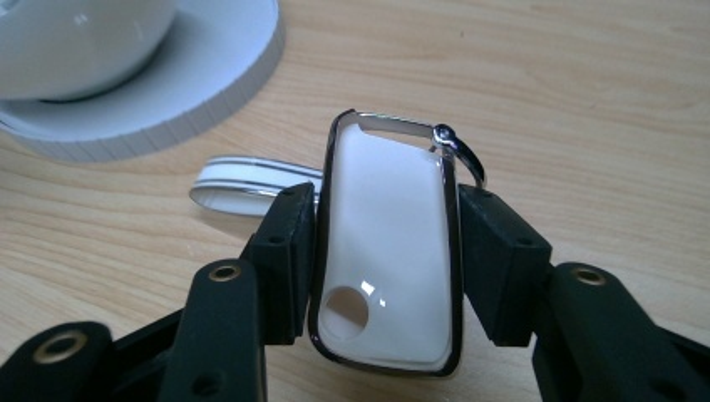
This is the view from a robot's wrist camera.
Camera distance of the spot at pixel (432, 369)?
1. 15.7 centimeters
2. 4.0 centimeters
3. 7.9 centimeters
3
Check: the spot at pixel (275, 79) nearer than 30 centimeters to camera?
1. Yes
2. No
1
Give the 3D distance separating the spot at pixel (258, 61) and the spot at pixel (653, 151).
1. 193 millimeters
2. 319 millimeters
1
